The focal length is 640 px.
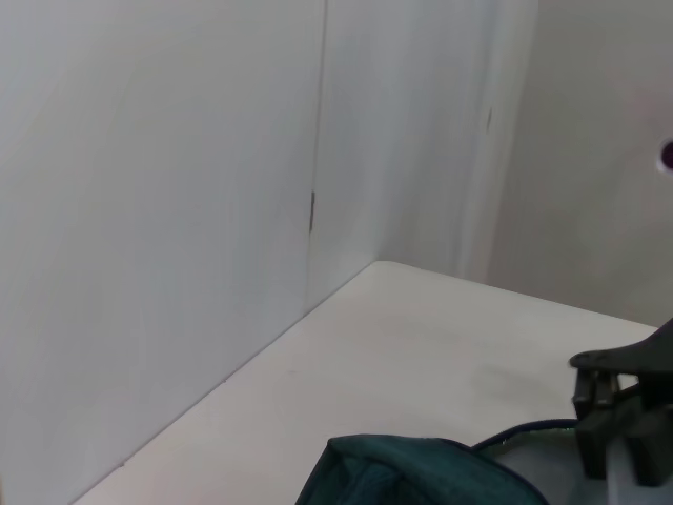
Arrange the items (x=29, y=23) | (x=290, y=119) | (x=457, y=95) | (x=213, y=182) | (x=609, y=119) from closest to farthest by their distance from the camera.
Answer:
(x=29, y=23) < (x=213, y=182) < (x=290, y=119) < (x=457, y=95) < (x=609, y=119)

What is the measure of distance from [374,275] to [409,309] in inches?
3.82

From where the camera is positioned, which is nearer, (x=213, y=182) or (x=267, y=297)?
(x=213, y=182)

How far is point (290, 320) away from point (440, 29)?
1.519ft

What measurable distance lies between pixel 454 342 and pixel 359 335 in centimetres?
10.9

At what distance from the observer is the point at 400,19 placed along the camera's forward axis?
2.433 ft

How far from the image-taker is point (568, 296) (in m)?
1.725

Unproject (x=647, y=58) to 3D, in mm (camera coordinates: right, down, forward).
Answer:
(719, -447, 1465)

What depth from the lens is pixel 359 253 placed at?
830mm

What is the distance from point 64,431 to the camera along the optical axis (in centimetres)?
41.9

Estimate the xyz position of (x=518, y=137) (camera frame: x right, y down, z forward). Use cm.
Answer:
(48.3, -30.3, 164.4)

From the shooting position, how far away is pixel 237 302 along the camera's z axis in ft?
1.888

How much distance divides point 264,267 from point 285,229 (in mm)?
45

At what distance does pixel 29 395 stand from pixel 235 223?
212 millimetres

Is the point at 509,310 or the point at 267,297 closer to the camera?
the point at 267,297

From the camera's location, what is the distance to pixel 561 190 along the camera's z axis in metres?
1.642

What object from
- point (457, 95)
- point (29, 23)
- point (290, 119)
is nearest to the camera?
point (29, 23)

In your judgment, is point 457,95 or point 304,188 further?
point 457,95

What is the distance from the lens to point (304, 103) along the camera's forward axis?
591 millimetres

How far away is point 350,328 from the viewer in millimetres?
721

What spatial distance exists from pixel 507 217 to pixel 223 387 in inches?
50.90

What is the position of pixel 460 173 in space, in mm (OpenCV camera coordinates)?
(245, -156, 1207)

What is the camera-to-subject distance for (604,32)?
4.881 ft
